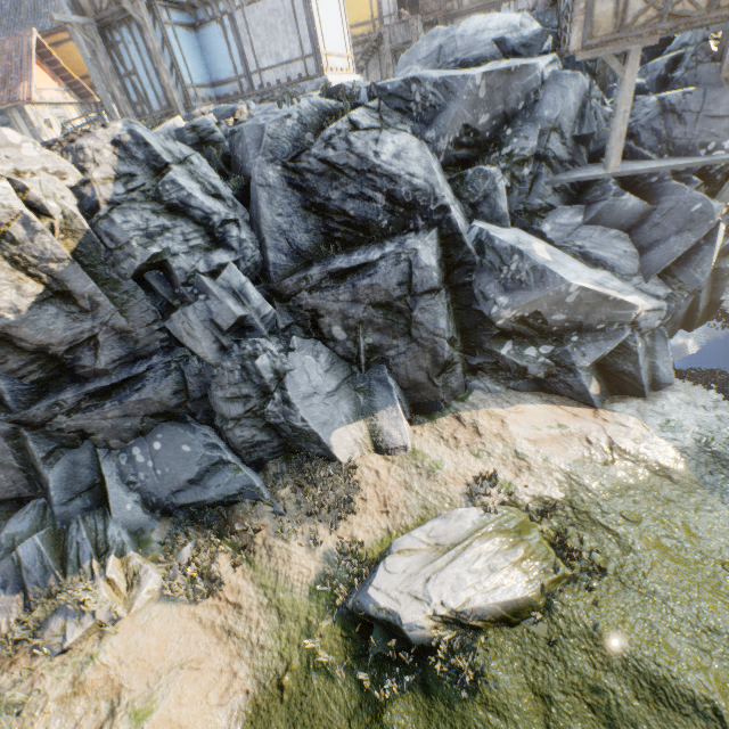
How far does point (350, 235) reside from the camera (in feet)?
31.1

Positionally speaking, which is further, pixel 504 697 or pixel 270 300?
pixel 270 300

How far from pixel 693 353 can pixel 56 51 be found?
37.8 meters

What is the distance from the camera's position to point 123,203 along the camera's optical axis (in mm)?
7547

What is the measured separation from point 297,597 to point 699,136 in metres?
16.0

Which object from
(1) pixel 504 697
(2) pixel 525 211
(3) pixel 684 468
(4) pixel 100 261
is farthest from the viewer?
(2) pixel 525 211

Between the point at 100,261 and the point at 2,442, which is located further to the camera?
the point at 2,442

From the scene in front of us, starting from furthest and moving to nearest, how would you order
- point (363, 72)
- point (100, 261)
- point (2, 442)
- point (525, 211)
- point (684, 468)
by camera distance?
point (363, 72), point (525, 211), point (684, 468), point (2, 442), point (100, 261)

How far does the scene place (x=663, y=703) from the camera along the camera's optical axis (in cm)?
549

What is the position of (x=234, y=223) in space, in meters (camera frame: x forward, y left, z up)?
(8.79, 3.14, 3.39)

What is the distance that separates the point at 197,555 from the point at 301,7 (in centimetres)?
1660

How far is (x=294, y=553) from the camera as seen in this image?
7645 millimetres

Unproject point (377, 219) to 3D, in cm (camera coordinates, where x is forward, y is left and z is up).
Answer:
(936, -34, 373)

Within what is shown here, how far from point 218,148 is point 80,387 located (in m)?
6.84

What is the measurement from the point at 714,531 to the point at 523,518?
4.07 meters

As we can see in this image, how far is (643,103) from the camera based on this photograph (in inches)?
460

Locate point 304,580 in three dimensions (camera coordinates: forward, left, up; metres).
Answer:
(7.32, 1.20, -4.34)

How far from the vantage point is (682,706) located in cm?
543

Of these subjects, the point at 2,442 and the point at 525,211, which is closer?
the point at 2,442

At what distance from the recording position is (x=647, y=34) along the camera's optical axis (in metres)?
8.97

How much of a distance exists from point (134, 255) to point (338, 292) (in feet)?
14.3

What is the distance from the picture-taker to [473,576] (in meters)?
6.70

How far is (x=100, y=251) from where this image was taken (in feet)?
24.2
